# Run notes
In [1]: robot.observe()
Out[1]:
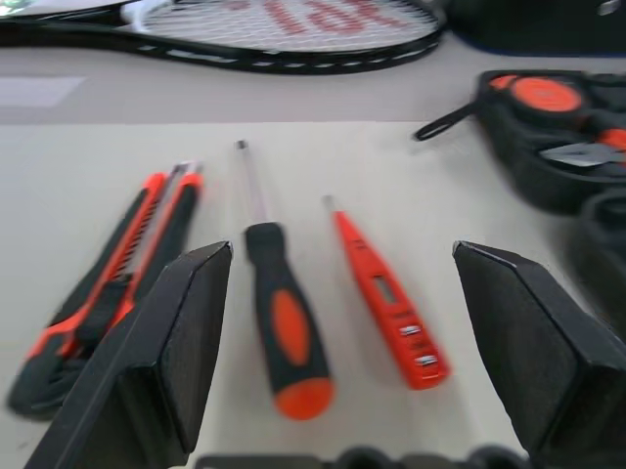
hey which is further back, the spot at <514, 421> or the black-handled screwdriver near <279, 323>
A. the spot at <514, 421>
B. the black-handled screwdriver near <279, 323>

B. the black-handled screwdriver near <279, 323>

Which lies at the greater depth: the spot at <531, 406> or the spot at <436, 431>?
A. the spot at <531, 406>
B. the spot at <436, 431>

B. the spot at <436, 431>

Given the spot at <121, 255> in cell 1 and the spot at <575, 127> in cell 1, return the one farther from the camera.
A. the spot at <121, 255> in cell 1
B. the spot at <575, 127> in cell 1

B. the spot at <575, 127> in cell 1

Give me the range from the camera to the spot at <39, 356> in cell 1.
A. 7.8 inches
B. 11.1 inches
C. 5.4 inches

C. 5.4 inches

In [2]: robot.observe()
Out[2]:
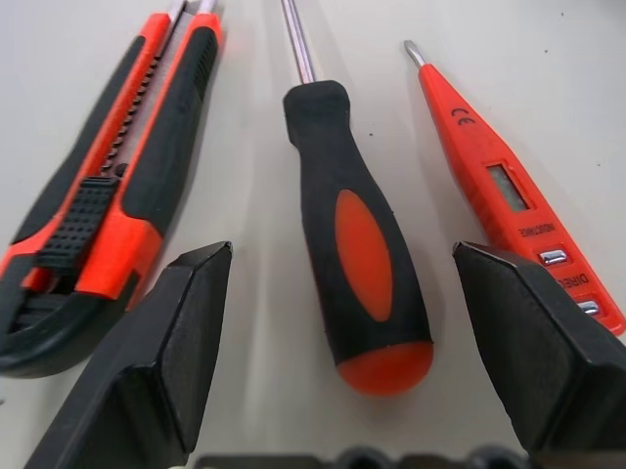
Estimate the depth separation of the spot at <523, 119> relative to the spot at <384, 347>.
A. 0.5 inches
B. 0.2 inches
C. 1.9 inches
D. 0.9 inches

C. 1.9 inches

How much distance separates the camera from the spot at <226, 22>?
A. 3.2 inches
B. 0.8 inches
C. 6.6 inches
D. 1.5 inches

C. 6.6 inches

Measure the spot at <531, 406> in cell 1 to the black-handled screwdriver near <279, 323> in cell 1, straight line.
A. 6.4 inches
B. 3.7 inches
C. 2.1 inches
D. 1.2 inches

B. 3.7 inches

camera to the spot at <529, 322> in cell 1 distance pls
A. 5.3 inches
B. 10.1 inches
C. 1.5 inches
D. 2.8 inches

D. 2.8 inches

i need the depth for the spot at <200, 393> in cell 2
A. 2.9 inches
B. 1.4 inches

A. 2.9 inches

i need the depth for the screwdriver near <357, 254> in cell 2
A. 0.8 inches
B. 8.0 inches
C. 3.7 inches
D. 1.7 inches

C. 3.7 inches

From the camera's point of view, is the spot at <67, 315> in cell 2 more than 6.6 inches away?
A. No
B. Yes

A. No

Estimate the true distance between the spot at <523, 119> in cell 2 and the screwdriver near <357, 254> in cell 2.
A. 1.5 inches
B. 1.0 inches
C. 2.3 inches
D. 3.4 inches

D. 3.4 inches

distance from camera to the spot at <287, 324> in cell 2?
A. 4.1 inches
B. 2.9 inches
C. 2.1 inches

A. 4.1 inches

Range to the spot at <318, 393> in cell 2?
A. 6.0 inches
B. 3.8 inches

B. 3.8 inches

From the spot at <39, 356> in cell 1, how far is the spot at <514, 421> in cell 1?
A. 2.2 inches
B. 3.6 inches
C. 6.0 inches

C. 6.0 inches

